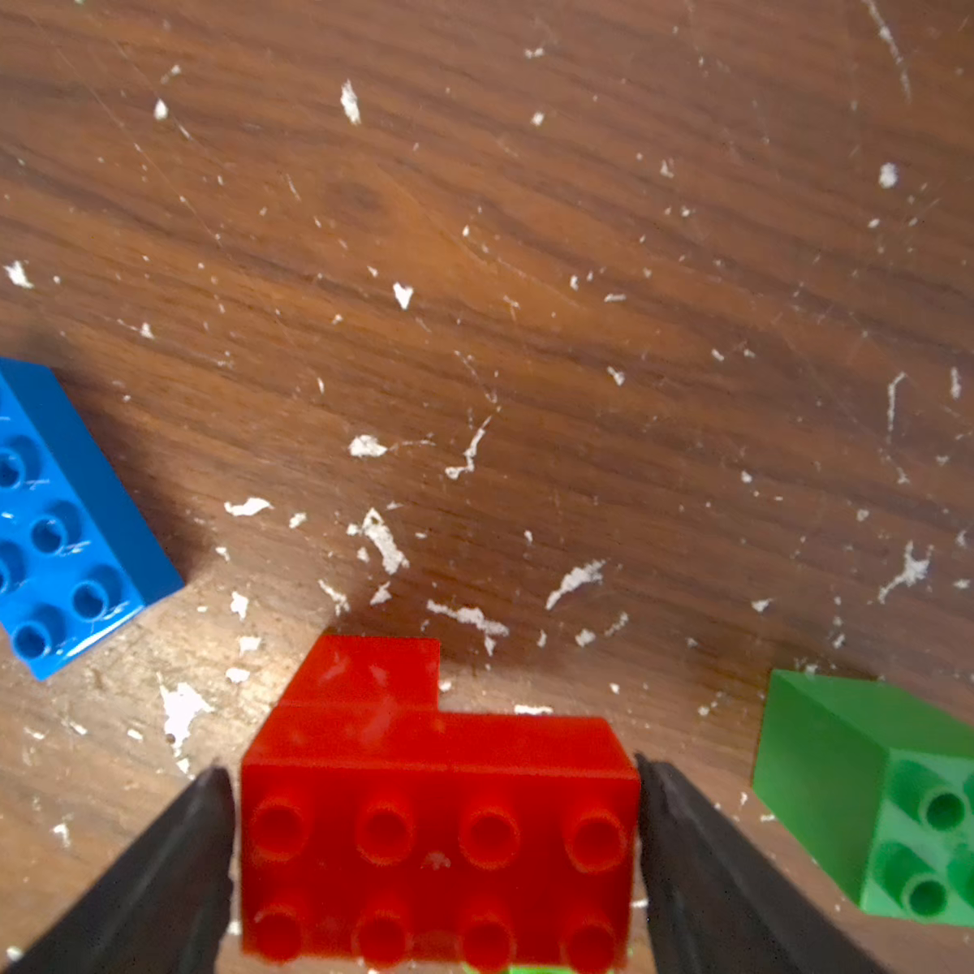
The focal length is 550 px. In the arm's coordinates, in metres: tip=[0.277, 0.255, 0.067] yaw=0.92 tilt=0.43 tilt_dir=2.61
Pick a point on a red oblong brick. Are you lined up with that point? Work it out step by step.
Red oblong brick: pixel (441, 843)
Spot straight below the gripper: (420, 802)
Gap right in the picture ≈ 0.003 m
Gap up in the picture ≈ 0.001 m
Picture right, in the arm's axes = (cos(yaw), sin(yaw)) = (cos(0.92), sin(0.92)) = (0.606, 0.796)
Picture up, in the arm's axes = (-sin(yaw), cos(yaw)) = (-0.796, 0.606)
Move = gap right × picture right + gap up × picture up = 0.003 × (0.606, 0.796) + 0.001 × (-0.796, 0.606) = (0.001, 0.003) m
Goal = tip + move = (0.277, 0.255) + (0.001, 0.003) = (0.278, 0.258) m
Distance to move = √(0.001² + 0.003²) = 0.003 m
Lined up (within 0.02 m)? 0.003 < 0.02, so yes
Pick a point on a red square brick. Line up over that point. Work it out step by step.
Red square brick: pixel (360, 674)
Spot straight below the gripper: (420, 802)
Gap right in the picture ≈ -0.015 m
Gap up in the picture ≈ 0.013 m
Picture right, in the arm's axes = (cos(yaw), sin(yaw)) = (cos(0.92), sin(0.92)) = (0.606, 0.796)
Picture up, in the arm's axes = (-sin(yaw), cos(yaw)) = (-0.796, 0.606)
Move = gap right × picture right + gap up × picture up = -0.015 × (0.606, 0.796) + 0.013 × (-0.796, 0.606) = (-0.019, -0.004) m
Goal = tip + move = (0.277, 0.255) + (-0.019, -0.004) = (0.258, 0.251) m
Distance to move = √((-0.019)² + (-0.004)²) = 0.019 m
Already lined up (within 0.02 m)? 0.019 < 0.02, so yes
